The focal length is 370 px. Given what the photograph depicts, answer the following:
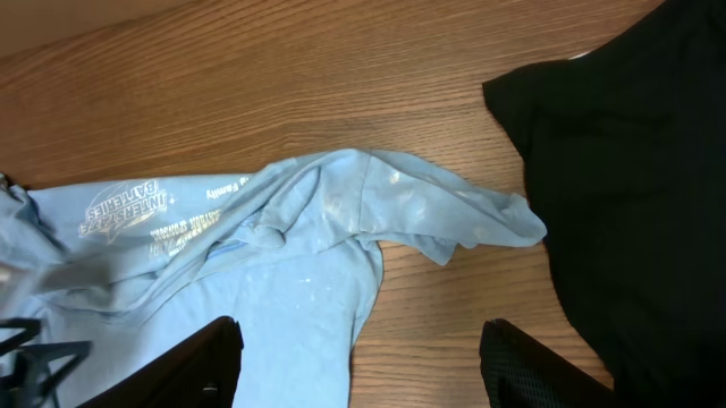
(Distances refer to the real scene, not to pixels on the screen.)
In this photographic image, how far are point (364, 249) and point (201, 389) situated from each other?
0.286 meters

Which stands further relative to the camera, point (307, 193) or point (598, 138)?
point (307, 193)

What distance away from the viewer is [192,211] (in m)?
0.399

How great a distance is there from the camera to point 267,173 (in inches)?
14.84

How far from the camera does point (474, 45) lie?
334mm

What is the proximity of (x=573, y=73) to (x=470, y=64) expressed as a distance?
0.279 ft

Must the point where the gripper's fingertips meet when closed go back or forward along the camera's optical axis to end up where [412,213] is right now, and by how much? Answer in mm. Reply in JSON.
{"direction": "forward", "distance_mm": 243}

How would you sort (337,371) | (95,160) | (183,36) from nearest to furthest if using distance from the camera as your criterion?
1. (337,371)
2. (183,36)
3. (95,160)

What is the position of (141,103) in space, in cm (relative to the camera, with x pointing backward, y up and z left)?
(-41.4, 11.2, 24.8)

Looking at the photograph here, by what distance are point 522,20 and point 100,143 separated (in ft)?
1.536

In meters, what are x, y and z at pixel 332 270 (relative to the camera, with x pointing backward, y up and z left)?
(-0.363, -0.067, 0.026)

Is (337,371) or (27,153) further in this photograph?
(27,153)

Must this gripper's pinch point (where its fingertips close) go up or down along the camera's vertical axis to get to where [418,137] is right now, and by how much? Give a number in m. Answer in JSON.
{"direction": "up", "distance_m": 0.095}

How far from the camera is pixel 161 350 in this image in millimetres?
407

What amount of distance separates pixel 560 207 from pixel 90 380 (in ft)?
1.767

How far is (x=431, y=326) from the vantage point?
0.342 m

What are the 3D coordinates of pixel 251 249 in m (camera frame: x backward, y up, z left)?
(-0.383, -0.050, 0.113)

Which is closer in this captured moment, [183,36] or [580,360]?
[580,360]

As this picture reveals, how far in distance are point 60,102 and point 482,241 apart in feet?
1.666

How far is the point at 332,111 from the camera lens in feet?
1.194

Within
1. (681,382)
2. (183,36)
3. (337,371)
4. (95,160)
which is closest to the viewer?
(681,382)

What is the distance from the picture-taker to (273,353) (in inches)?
14.86

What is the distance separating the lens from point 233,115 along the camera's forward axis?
0.388 metres

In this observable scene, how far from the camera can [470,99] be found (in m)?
0.335

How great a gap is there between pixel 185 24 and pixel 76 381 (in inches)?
17.10

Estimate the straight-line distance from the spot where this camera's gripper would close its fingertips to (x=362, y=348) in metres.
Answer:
0.283

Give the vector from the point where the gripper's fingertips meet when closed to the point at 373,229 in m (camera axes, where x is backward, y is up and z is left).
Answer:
(-0.259, 0.009, -0.014)
